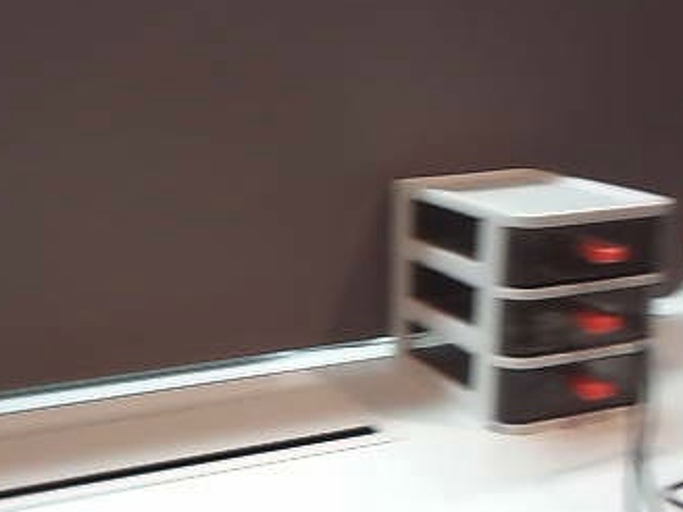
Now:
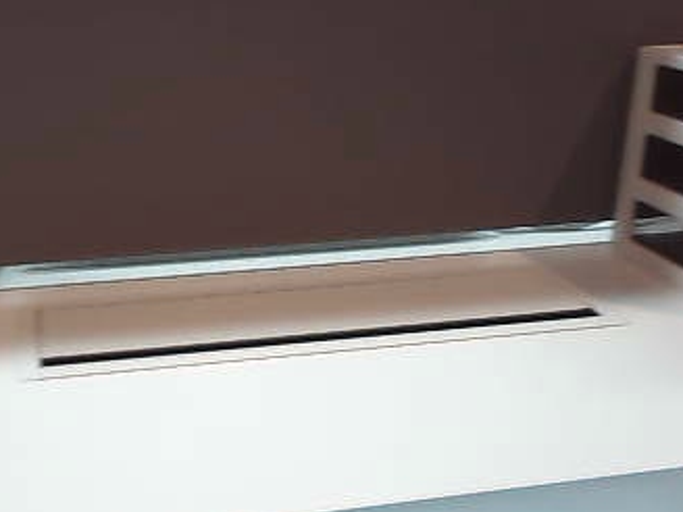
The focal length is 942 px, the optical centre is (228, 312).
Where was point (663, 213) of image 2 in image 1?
[430, 329]
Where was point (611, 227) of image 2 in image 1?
[389, 342]
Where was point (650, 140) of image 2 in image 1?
[411, 264]
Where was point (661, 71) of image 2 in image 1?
[412, 203]
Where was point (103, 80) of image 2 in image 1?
out of view
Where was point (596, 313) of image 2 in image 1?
[373, 430]
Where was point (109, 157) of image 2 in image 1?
out of view
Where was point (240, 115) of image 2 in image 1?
[25, 257]
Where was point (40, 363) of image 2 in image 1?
out of view
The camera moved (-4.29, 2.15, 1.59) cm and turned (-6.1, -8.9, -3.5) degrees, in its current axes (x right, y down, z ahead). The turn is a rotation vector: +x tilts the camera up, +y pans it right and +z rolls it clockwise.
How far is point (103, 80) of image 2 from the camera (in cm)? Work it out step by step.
Match in image 1: out of view, so can't triangulate
Estimated depth: about 64.0 cm
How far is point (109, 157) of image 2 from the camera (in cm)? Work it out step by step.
Match in image 1: out of view, so can't triangulate
Estimated depth: about 66.4 cm
